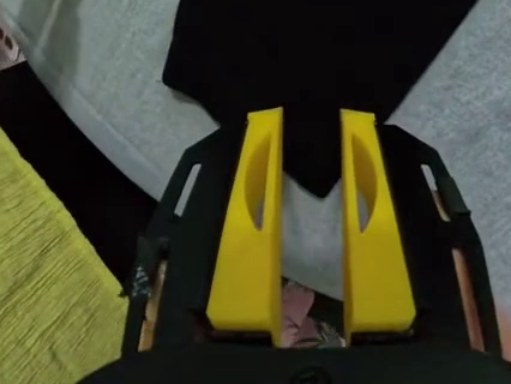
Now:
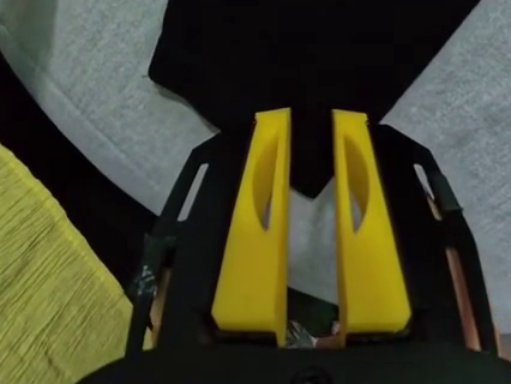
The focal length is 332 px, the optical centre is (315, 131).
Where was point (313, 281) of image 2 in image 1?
[328, 281]
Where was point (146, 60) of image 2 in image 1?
[160, 66]
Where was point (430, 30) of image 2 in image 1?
[433, 25]
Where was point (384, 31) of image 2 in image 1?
[387, 29]
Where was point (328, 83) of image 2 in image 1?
[335, 83]
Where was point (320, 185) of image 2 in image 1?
[329, 185]
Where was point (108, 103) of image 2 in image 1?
[128, 109]
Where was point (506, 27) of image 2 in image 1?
out of view
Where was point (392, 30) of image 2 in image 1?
[395, 27]
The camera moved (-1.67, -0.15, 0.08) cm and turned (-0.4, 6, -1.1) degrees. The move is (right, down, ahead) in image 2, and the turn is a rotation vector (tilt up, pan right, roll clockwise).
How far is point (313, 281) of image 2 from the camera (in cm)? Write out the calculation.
In image 1: (328, 281)
Lens distortion: too large to triangulate
Estimated depth: about 24.6 cm
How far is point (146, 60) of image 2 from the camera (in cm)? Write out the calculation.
In image 1: (160, 66)
Lens distortion: too large to triangulate
Estimated depth: about 20.1 cm
